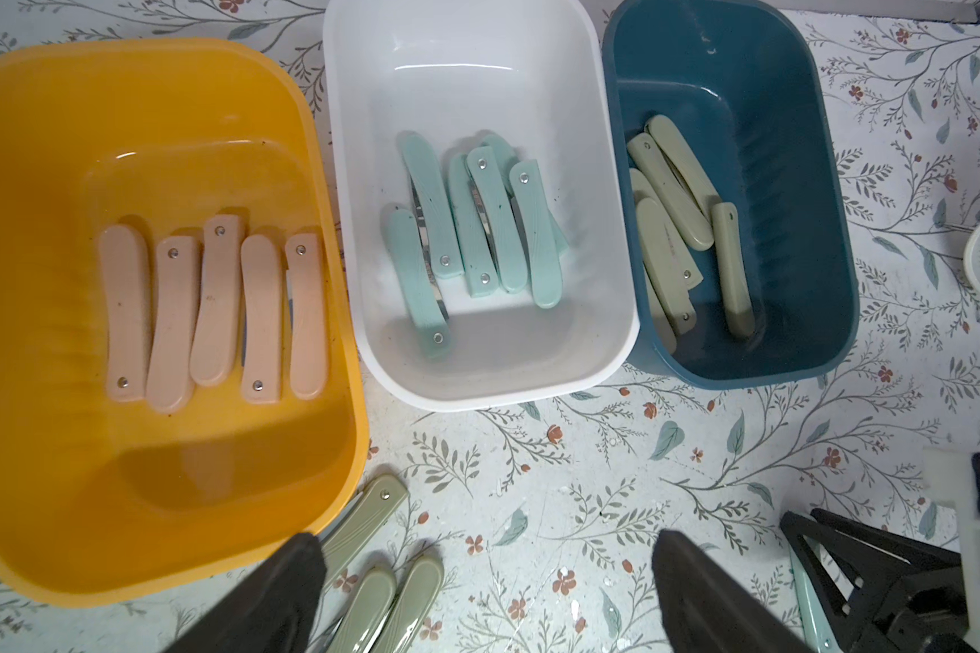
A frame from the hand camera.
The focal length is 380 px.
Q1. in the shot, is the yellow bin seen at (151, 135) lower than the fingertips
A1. No.

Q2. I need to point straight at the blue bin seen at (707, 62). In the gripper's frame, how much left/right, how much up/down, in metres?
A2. Right: 0.164 metres and up: 0.134 metres.

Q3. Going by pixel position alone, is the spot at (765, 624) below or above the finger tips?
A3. Below.

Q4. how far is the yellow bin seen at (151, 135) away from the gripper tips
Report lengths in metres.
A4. 0.310 metres.

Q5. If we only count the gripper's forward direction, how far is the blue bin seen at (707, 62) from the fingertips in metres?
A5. 0.293 metres.

